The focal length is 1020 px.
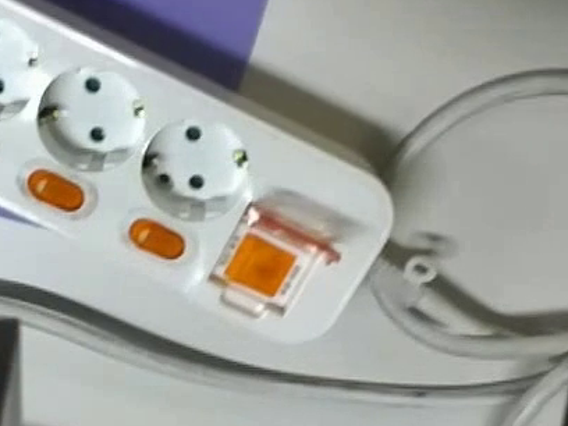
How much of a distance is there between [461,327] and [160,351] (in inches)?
4.85

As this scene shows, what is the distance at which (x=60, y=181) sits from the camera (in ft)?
1.216

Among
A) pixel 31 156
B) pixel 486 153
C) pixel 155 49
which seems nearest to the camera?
pixel 31 156

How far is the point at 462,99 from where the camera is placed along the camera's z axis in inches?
16.20

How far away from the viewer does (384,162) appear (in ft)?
1.378

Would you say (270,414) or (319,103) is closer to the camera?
(319,103)

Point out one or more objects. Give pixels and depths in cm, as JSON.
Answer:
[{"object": "switch", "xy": [261, 265], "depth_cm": 38.5}, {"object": "purple sheet", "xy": [173, 4], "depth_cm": 39.3}]

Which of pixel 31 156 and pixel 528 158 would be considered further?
pixel 528 158

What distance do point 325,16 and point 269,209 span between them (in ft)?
0.261

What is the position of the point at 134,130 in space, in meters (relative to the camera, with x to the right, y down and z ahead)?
(-0.056, -0.031, 0.376)

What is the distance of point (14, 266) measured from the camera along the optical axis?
420 millimetres

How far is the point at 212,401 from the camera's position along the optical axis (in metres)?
0.447

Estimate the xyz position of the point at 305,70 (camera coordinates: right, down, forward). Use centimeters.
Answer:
(0.7, -5.5, 40.6)

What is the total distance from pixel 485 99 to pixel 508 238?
0.061 metres

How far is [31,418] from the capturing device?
444mm

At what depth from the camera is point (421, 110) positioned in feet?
1.361

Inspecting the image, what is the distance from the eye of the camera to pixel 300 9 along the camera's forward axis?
398 mm
